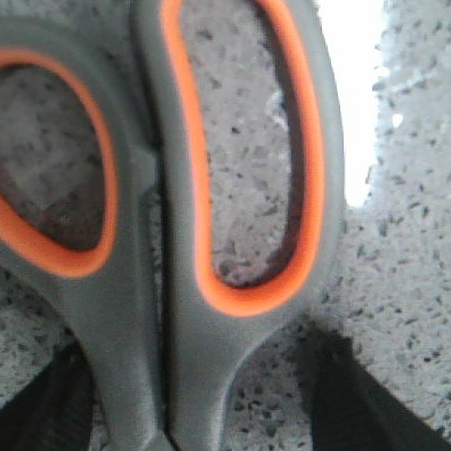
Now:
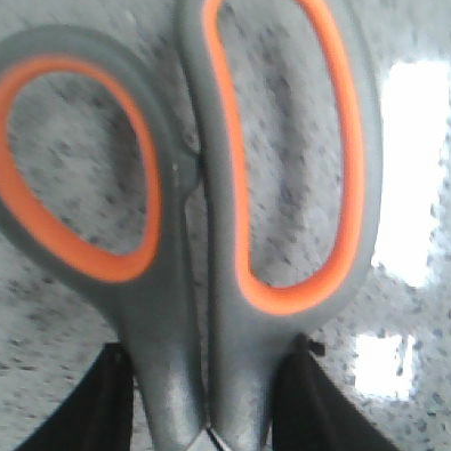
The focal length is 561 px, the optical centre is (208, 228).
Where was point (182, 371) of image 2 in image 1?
moved
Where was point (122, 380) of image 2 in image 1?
on the gripper
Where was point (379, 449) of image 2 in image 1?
on the gripper
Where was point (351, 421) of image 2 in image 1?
on the gripper
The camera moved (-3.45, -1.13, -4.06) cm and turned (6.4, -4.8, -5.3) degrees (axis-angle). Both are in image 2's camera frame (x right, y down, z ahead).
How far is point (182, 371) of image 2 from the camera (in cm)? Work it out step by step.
Match in image 1: it moved, so can't triangulate
Depth by eye ≈ 10.6 cm
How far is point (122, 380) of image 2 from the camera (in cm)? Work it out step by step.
Match in image 1: it moves with the camera, so can't triangulate
Depth by eye ≈ 9.8 cm
